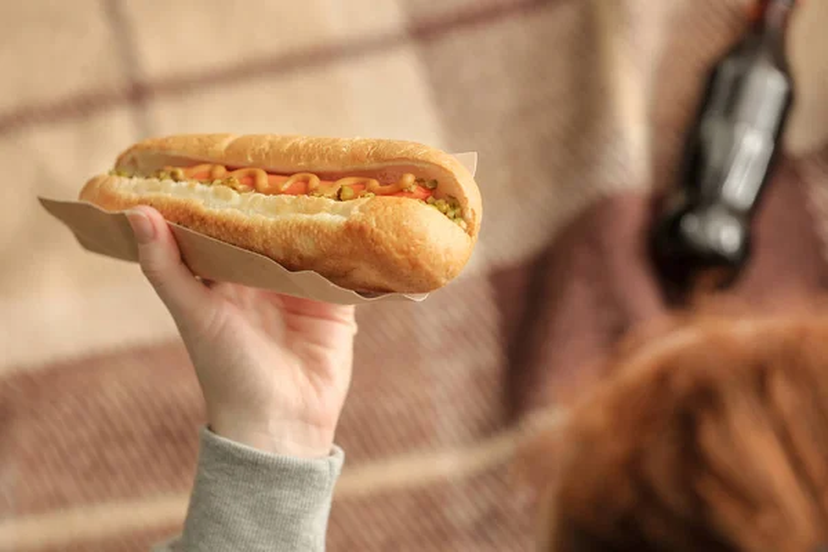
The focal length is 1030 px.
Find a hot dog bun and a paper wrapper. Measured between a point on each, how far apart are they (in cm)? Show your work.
Hot dog bun: pixel (312, 220), depth ≈ 42.5 cm
Paper wrapper: pixel (209, 251), depth ≈ 44.6 cm
Gap across the image ≈ 4.9 cm
Depth gap = 44.6 − 42.5 = 2.1 cm
Straight-line distance = √(gap across the image² + depth gap²) = √(4.9² + 2.1²) = 5.3 cm
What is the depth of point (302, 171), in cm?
45.1
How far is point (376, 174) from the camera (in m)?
0.440
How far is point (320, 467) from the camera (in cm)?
46.5
